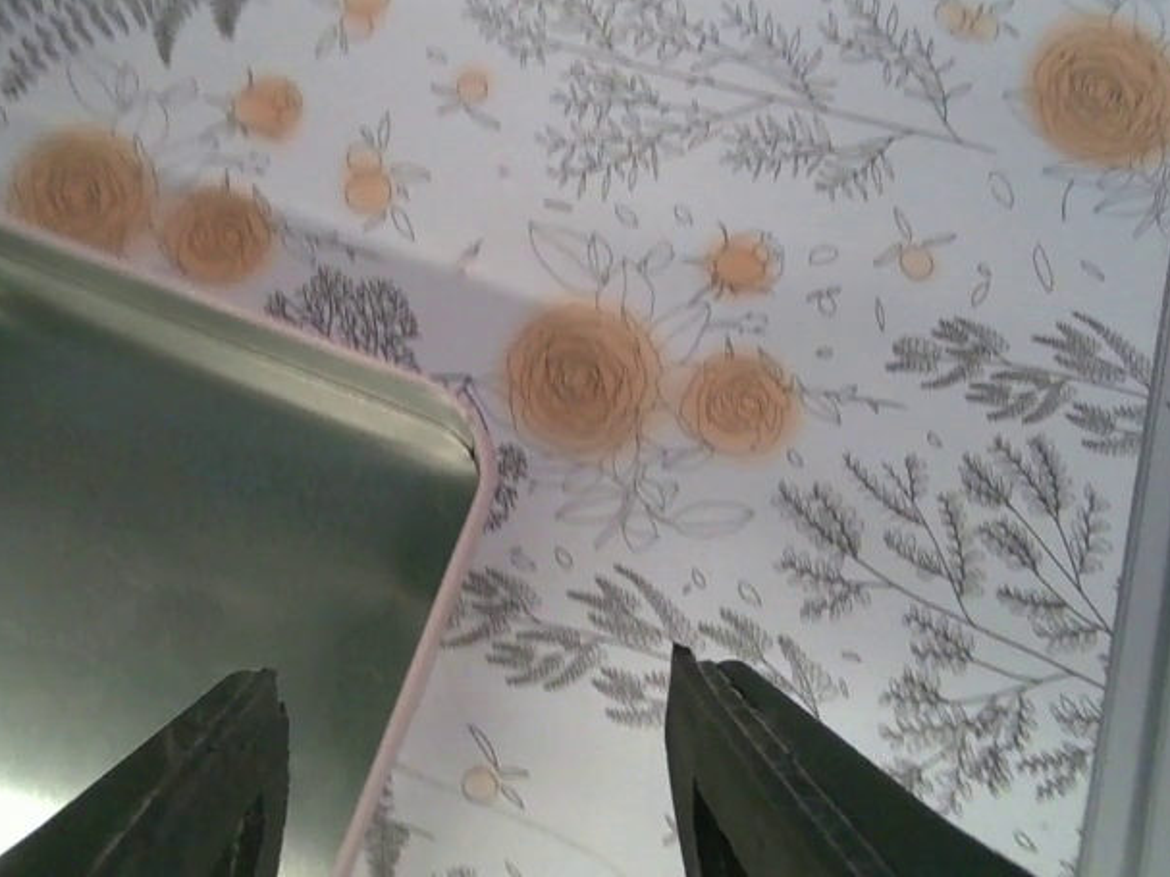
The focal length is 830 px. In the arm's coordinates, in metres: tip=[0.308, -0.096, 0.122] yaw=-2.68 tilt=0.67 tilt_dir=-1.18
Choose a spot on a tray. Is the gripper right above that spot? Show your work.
Tray: at (133, 500)
Where the gripper would land: (473, 658)
Gap right in the picture ≈ -0.086 m
Gap up in the picture ≈ 0.038 m
Picture right, in the arm's axes = (cos(yaw), sin(yaw)) = (cos(-2.68), sin(-2.68)) = (-0.895, -0.445)
Picture up, in the arm's axes = (-sin(yaw), cos(yaw)) = (0.445, -0.895)
Move = gap right × picture right + gap up × picture up = -0.086 × (-0.895, -0.445) + 0.038 × (0.445, -0.895) = (0.094, 0.004) m
New position = tip + move = (0.308, -0.096) + (0.094, 0.004) = (0.402, -0.092) m
Distance to move = √(0.094² + 0.004²) = 0.094 m
Lined up (within 0.02 m)? 0.094 ≥ 0.02, so no
